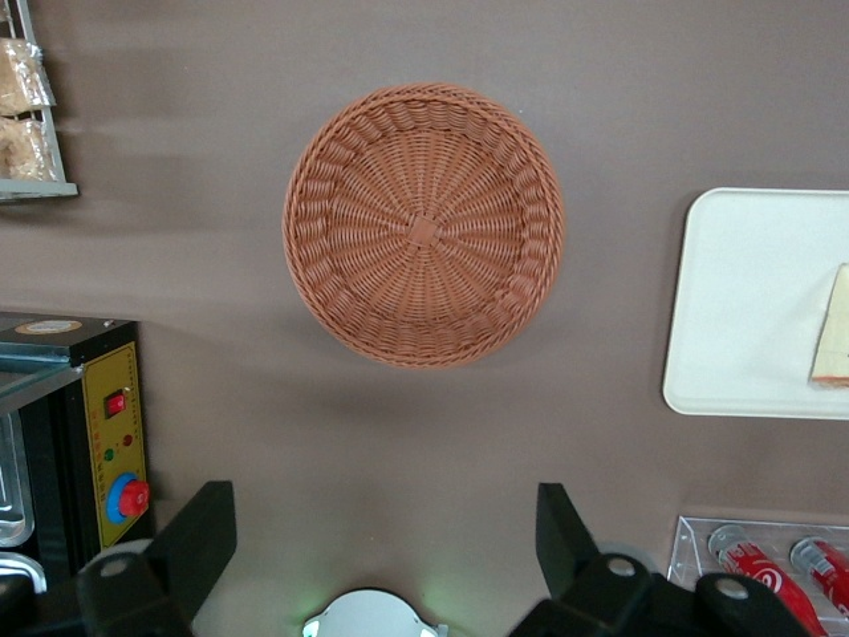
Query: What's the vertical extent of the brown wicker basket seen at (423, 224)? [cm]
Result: 6.0 centimetres
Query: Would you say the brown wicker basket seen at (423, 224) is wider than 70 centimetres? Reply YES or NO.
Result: NO
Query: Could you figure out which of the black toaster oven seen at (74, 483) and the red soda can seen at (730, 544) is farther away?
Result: the red soda can
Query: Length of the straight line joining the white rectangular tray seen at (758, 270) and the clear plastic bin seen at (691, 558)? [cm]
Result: 38.3 centimetres
